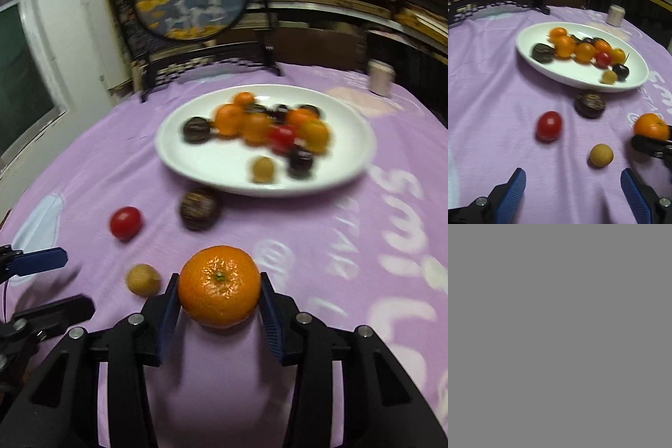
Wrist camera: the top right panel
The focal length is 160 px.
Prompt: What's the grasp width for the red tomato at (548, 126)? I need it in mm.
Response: 27 millimeters.

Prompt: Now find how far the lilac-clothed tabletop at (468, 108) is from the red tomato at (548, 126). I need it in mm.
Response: 103 millimeters.

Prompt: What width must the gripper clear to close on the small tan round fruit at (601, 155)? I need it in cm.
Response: 2.4 centimeters.

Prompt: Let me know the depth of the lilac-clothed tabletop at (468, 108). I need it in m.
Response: 0.162 meters.

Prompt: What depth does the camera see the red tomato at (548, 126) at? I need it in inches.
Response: 6.2 inches.

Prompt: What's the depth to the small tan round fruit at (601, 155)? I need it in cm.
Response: 15.1 centimeters.

